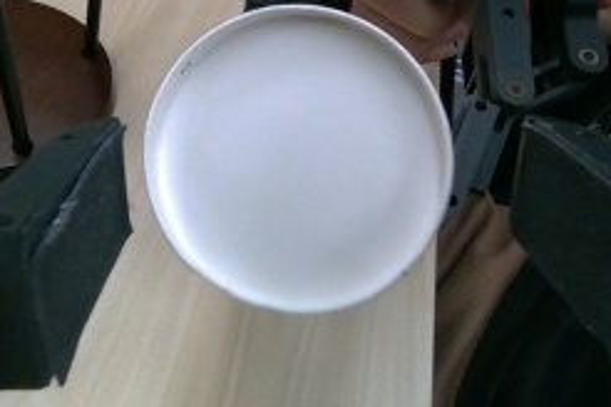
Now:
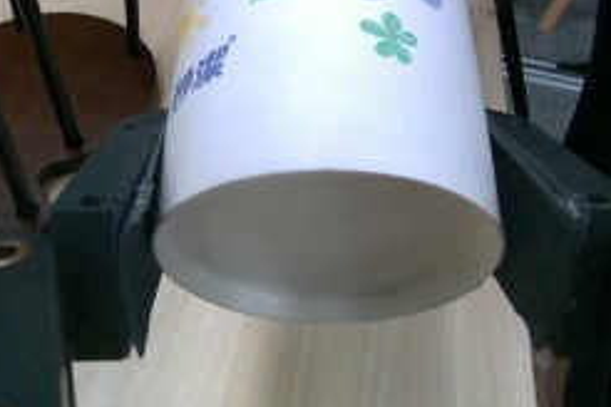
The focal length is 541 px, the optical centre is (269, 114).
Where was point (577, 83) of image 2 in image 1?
hidden
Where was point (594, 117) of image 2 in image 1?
hidden
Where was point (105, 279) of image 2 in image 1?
on the gripper
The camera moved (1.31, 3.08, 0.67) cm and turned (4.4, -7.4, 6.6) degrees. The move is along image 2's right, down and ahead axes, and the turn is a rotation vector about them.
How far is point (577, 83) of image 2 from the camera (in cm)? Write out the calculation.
In image 1: hidden, so can't triangulate
Depth by eye ≈ 132.6 cm
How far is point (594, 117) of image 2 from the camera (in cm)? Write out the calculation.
In image 1: hidden, so can't triangulate
Depth by eye ≈ 45.4 cm
